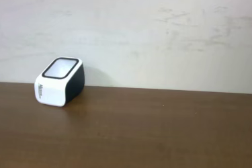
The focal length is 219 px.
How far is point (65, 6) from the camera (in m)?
0.556
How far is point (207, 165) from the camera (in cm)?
35.5
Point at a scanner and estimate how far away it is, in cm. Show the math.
Position in the image: (60, 81)
Edges: (35, 81), (84, 81)
Apparent size = 84 - 35 = 49 px
Physical size ≈ 12.5 cm
Depth = focal length × physical size / apparent size = 219 × 12.5 / 49 = 55.9 cm
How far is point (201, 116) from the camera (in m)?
0.495
